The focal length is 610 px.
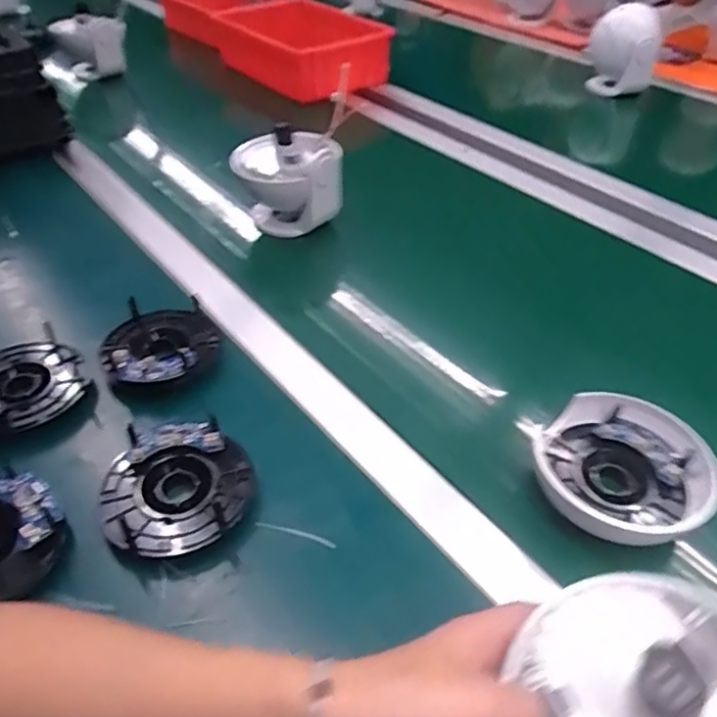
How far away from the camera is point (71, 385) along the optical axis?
48.5 centimetres

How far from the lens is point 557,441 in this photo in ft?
1.506

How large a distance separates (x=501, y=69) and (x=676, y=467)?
1.217 m

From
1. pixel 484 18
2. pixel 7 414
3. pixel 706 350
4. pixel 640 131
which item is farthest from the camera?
pixel 484 18

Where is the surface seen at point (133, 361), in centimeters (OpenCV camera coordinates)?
(-18.2, 0.3, 49.4)

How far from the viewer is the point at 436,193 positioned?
0.739 meters

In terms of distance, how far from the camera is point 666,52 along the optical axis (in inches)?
49.28

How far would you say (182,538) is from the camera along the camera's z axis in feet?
1.283

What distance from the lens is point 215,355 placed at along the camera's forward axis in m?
0.520

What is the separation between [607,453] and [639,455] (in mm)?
21

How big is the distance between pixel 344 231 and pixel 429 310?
17.9cm

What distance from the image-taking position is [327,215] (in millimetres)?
698

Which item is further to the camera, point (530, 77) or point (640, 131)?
point (530, 77)

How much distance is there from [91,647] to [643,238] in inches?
31.22

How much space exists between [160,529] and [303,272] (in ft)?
1.426

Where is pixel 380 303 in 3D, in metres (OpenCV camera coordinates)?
(0.029, -0.073, 0.803)

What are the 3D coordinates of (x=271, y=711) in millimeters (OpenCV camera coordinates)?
(-34, 137, 236)

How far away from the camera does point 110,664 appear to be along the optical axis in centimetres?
26.1

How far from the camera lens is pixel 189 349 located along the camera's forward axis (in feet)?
1.671

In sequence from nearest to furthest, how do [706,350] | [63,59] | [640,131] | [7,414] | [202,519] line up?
[202,519], [7,414], [706,350], [63,59], [640,131]

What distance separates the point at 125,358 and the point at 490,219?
0.496m

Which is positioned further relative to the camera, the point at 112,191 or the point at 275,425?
the point at 112,191

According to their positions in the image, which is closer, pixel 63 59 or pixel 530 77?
pixel 63 59
